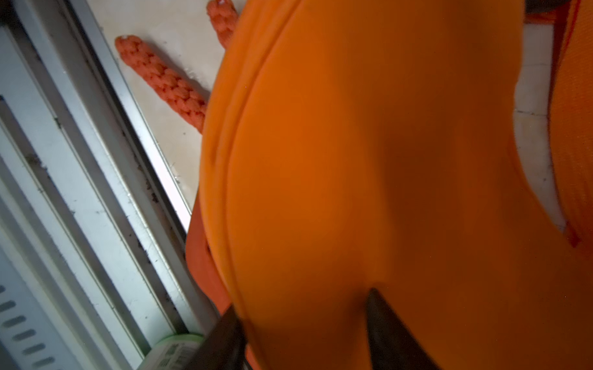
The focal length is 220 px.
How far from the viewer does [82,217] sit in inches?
5.34

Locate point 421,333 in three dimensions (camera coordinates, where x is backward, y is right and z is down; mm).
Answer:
(-101, 59, 65)

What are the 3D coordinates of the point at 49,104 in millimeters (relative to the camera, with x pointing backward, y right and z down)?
(-123, -136, -41)

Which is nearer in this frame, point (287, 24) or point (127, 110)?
point (287, 24)

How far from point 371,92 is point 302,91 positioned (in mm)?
26

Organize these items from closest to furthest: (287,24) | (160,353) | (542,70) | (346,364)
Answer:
1. (287,24)
2. (346,364)
3. (542,70)
4. (160,353)

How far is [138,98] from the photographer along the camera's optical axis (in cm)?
12.2

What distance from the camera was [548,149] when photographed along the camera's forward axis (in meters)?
0.119

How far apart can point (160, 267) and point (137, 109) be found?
91 millimetres

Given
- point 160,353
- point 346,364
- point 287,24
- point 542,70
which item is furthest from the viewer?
point 160,353

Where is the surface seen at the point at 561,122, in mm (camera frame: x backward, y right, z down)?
(-113, 144, -32)

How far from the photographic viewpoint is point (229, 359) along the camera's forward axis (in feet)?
0.218

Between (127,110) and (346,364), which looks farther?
(127,110)

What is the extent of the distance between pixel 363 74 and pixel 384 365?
9.0 cm

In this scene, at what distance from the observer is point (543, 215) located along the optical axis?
0.408ft

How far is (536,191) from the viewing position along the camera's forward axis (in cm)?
12.5

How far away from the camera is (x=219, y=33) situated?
11.0cm

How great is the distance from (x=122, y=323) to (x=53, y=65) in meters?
0.148

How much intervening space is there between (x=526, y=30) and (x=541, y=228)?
103 mm

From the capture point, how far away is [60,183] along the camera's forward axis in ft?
0.432

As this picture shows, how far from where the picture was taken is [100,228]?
137mm

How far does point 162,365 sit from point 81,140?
0.427ft

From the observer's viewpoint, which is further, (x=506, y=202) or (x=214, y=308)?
(x=214, y=308)
